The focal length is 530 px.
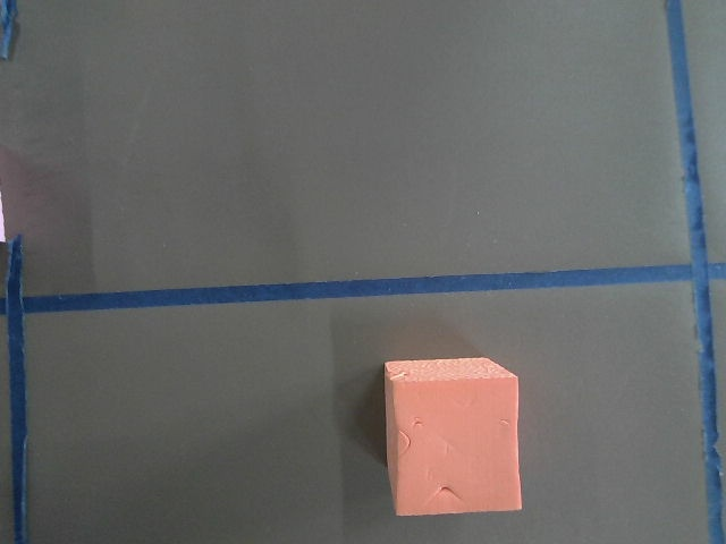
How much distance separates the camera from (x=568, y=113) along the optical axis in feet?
1.015

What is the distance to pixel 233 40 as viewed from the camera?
30.7cm

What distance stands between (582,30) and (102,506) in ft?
1.291

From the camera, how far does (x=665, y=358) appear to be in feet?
1.012

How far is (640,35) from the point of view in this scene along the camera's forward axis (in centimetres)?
31.1

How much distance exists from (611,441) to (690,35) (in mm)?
245

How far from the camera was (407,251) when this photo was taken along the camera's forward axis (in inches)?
12.06

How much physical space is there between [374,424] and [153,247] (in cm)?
16.3

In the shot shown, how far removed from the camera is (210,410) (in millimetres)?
302

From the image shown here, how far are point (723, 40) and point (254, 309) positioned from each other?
32.0 centimetres

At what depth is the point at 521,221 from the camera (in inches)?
12.12

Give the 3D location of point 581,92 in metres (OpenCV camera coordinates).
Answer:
(0.129, -0.107, 0.310)

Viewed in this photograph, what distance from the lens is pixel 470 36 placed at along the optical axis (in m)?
0.309

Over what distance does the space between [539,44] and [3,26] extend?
1.028 feet

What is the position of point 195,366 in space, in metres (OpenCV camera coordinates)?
(-0.096, 0.053, 0.303)

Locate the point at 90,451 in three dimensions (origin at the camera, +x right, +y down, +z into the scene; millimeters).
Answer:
(-156, 102, 301)

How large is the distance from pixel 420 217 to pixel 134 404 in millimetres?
197

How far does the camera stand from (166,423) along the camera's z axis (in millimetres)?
302
